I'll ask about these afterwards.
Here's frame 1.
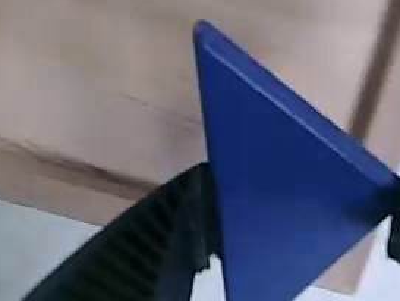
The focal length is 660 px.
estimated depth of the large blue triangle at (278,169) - 11.8 centimeters
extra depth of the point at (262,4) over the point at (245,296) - 2.3 centimeters
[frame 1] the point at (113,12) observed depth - 16.3 centimeters
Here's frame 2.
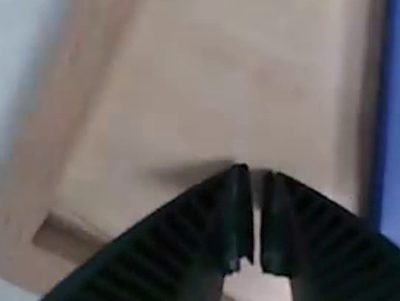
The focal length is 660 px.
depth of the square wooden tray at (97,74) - 12.6 centimeters
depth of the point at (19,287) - 14.3 centimeters
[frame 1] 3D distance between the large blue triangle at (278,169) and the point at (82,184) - 7.5 centimeters
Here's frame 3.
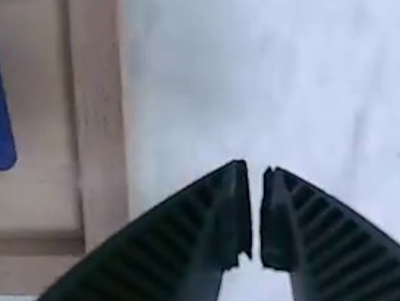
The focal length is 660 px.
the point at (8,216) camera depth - 15.7 centimeters
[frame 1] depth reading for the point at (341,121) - 16.6 centimeters
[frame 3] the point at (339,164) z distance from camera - 14.7 centimeters
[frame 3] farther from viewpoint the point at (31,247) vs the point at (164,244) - the point at (31,247)
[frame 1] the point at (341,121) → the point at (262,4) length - 3.6 centimeters
